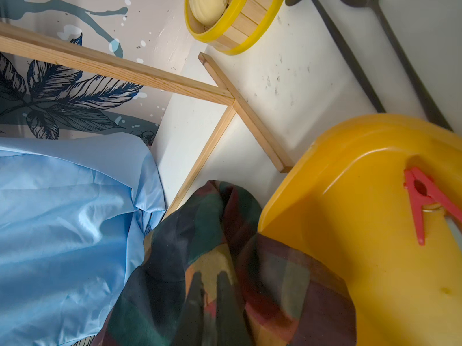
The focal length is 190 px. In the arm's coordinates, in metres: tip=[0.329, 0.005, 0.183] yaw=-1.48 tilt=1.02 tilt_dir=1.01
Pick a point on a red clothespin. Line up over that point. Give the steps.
Red clothespin: at (425, 193)
Where the gripper would land: (341, 234)
Error right in the picture ≈ 0.060 m
Error up in the picture ≈ 0.040 m
Picture right, in the arm's axes = (cos(yaw), sin(yaw)) = (cos(-1.48), sin(-1.48)) = (0.091, -0.996)
Picture up, in the arm's axes = (-sin(yaw), cos(yaw)) = (0.996, 0.091)
Move = error right × picture right + error up × picture up = 0.060 × (0.091, -0.996) + 0.040 × (0.996, 0.091) = (0.045, -0.056) m
New position = tip + move = (0.329, 0.005) + (0.045, -0.056) = (0.374, -0.051) m
Length of the move = √(0.045² + (-0.056)²) = 0.072 m
Already lined up (within 0.02 m)? 0.072 ≥ 0.02, so no
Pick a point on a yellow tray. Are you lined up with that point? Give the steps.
Yellow tray: at (337, 210)
Where the gripper would land: (341, 234)
Error right in the picture ≈ -0.003 m
Error up in the picture ≈ 0.022 m
Picture right, in the arm's axes = (cos(yaw), sin(yaw)) = (cos(-1.48), sin(-1.48)) = (0.091, -0.996)
Picture up, in the arm's axes = (-sin(yaw), cos(yaw)) = (0.996, 0.091)
Move = error right × picture right + error up × picture up = -0.003 × (0.091, -0.996) + 0.022 × (0.996, 0.091) = (0.022, 0.005) m
New position = tip + move = (0.329, 0.005) + (0.022, 0.005) = (0.351, 0.010) m
Length of the move = √(0.022² + 0.005²) = 0.023 m
Lined up (within 0.02 m)? 0.023 ≥ 0.02, so no
